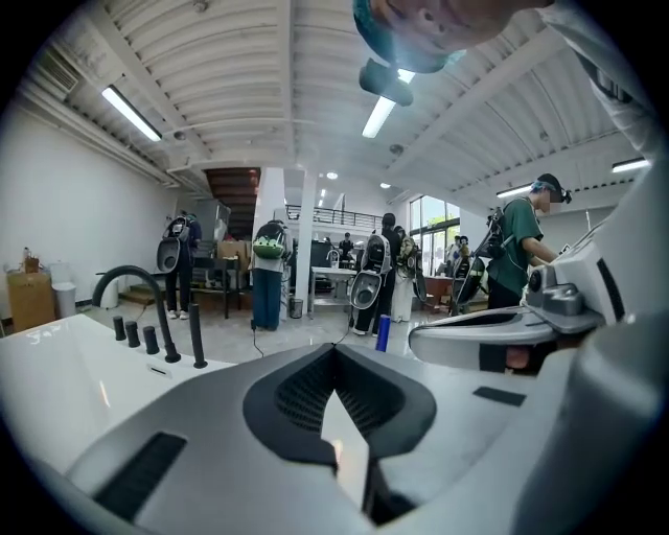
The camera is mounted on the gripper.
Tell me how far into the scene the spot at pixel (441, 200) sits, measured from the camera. The spot at pixel (441, 200) is at a depth of 324.7 centimeters.
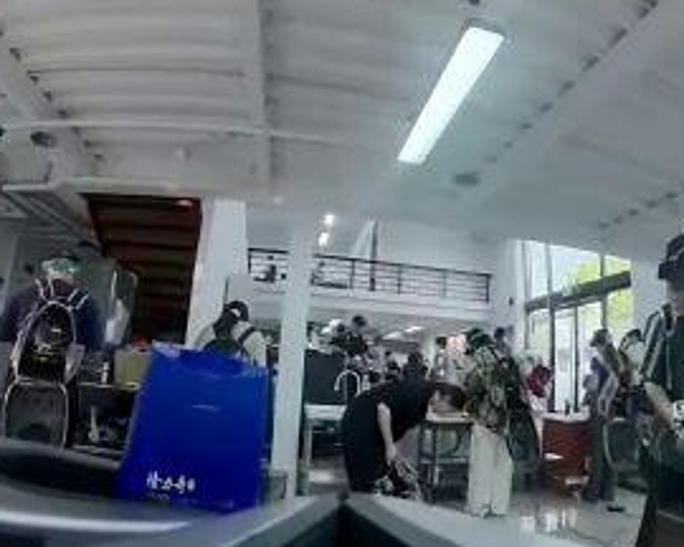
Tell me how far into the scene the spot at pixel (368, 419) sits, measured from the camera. The spot at pixel (368, 419) is at a depth of 236.7 centimeters.
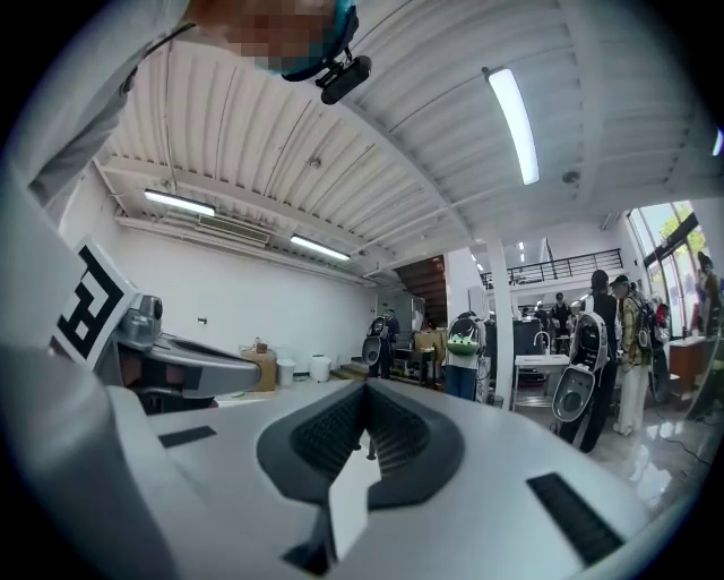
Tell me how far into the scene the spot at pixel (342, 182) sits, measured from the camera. The spot at pixel (342, 182) is at a depth of 192.8 centimeters.
